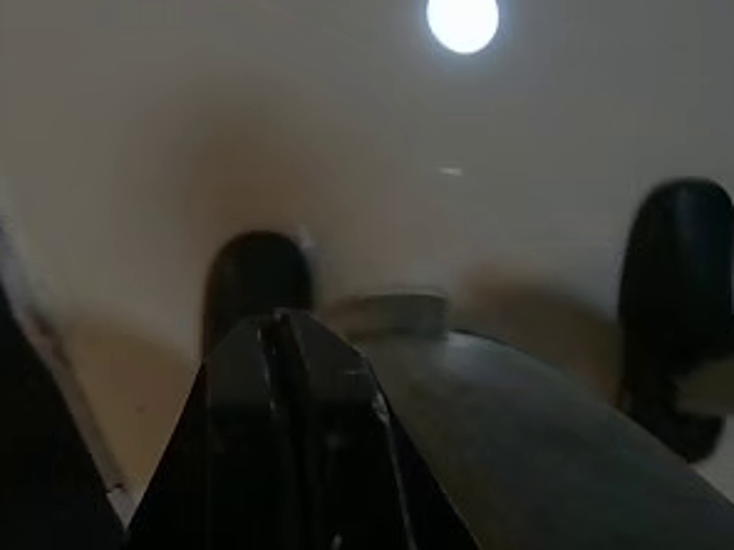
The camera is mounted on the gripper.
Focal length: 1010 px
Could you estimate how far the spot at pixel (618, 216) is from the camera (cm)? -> 67.8
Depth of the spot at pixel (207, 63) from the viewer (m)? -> 0.601
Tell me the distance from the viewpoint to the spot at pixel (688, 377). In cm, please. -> 62.4
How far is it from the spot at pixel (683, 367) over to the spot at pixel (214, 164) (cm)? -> 30.4
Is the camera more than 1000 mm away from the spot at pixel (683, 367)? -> No.
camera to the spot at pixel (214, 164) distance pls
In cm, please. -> 60.8
